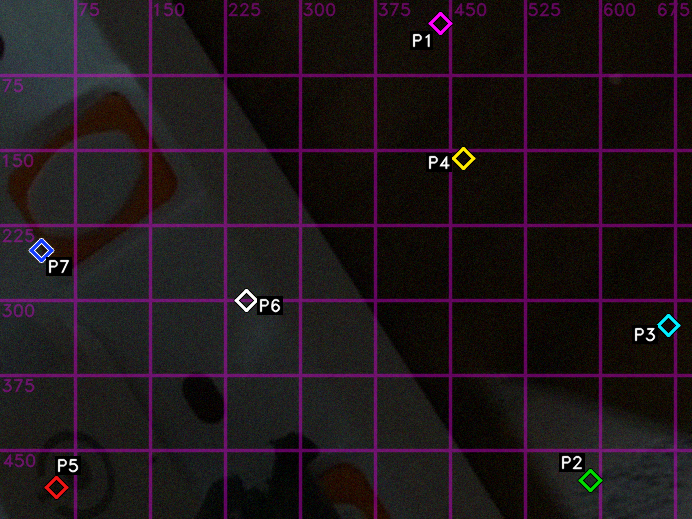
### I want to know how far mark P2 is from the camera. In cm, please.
Approximately 10.5 cm.

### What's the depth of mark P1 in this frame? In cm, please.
Approximately 9.6 cm.

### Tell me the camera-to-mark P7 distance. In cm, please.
Approximately 10.5 cm.

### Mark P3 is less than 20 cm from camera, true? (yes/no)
Yes.

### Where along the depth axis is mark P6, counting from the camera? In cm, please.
Approximately 9.8 cm.

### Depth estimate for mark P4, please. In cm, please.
Approximately 10.0 cm.

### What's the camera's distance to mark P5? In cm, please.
Approximately 8.0 cm.

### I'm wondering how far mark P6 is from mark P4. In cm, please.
Approximately 3.1 cm.

